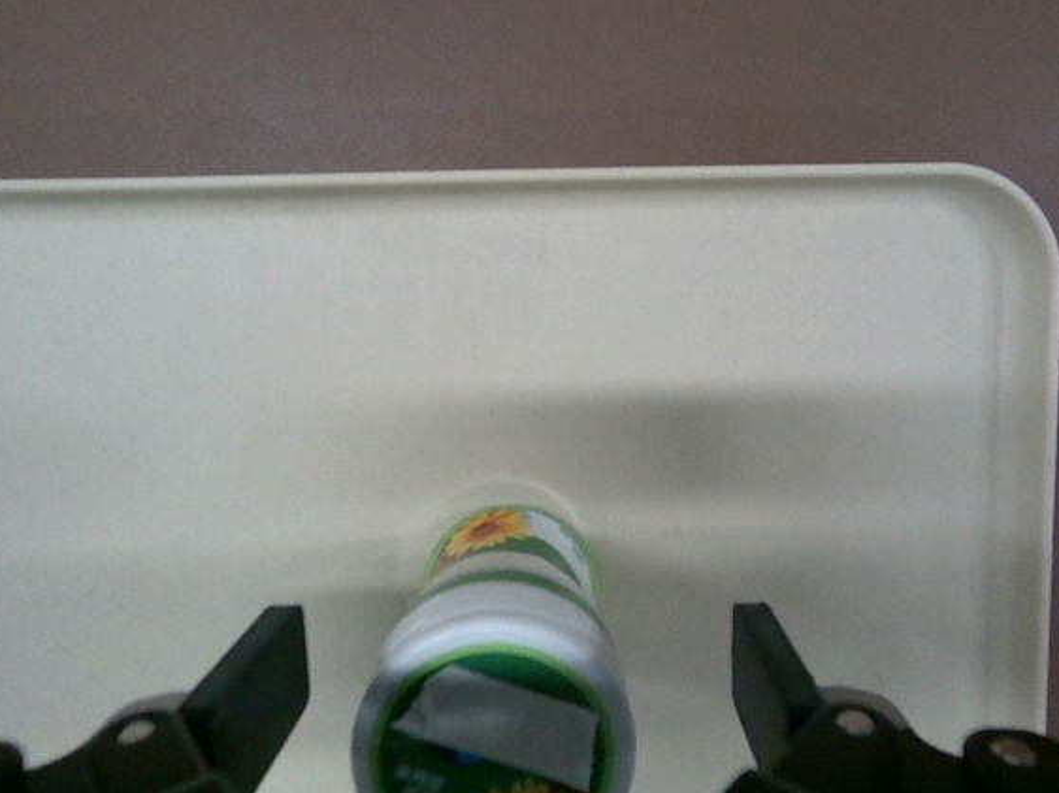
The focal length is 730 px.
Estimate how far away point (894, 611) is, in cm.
22.6
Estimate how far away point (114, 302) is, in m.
0.21
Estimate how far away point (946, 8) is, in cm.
21.3
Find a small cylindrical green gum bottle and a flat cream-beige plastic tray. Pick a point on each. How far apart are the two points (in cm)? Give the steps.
Small cylindrical green gum bottle: at (500, 663), depth ≈ 13.4 cm
Flat cream-beige plastic tray: at (223, 341), depth ≈ 21.1 cm
Difference in the image plane ≈ 10.8 cm
Depth difference = 21.1 − 13.4 = 7.7 cm
Distance = √(difference in the image plane² + depth difference²) = √(10.8² + 7.7²) = 13.3 cm
